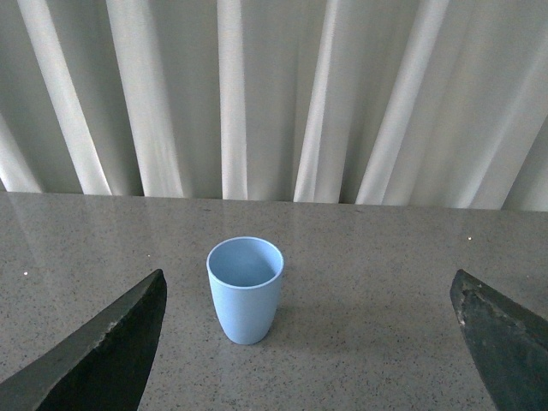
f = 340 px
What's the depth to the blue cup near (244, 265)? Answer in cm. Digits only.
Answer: 39.4
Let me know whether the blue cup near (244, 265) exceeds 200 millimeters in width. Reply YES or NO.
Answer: NO
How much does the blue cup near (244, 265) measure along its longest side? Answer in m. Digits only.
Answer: 0.117
